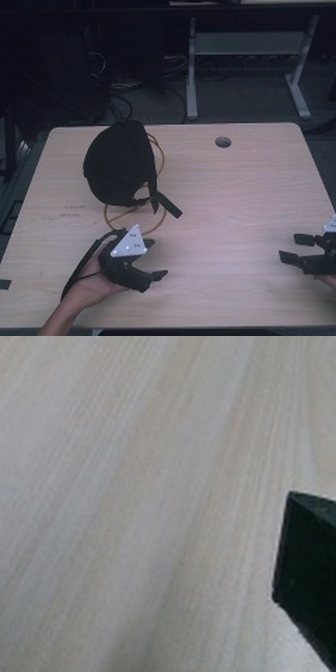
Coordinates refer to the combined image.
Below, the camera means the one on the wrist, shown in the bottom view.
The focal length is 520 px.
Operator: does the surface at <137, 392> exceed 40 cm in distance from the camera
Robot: No
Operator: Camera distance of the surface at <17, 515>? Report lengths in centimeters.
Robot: 16.2 cm
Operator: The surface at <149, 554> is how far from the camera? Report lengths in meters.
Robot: 0.162 m
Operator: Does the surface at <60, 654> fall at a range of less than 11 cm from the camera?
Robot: No
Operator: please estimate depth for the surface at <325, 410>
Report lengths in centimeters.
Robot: 20.3 cm
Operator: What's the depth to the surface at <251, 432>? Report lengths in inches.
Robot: 7.6 in
